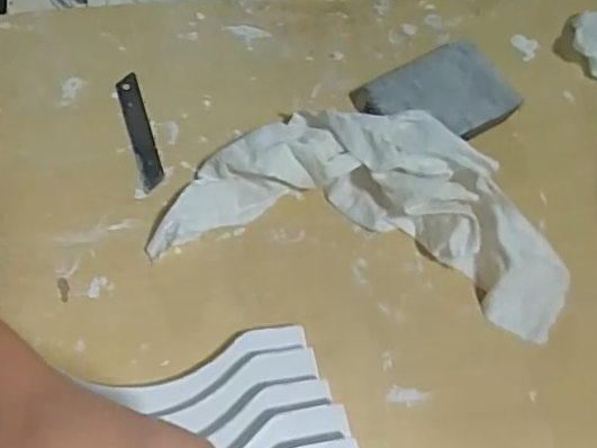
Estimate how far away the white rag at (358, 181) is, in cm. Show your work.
Opposite edges: (177, 193), (570, 280)
Real size ≈ 26.0 cm
Apparent size = √((570 - 177)² + (280 - 193)²) = 403 px
Focal length ≈ 630 px
Distance = focal length × real size / apparent size = 630 × 26.0 / 403 = 40.6 cm
